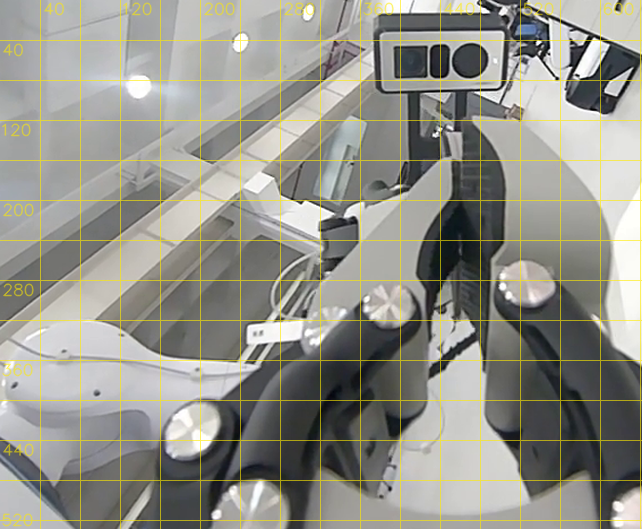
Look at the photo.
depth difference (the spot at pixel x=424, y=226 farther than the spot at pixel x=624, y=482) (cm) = 4.7
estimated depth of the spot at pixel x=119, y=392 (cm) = 58.6
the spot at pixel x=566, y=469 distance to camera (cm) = 7.6
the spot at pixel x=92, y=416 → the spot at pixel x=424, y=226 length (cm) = 55.2
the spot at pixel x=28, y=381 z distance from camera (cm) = 59.3
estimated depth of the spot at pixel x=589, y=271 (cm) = 9.4
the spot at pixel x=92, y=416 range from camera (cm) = 58.7
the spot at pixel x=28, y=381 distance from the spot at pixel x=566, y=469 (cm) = 60.7
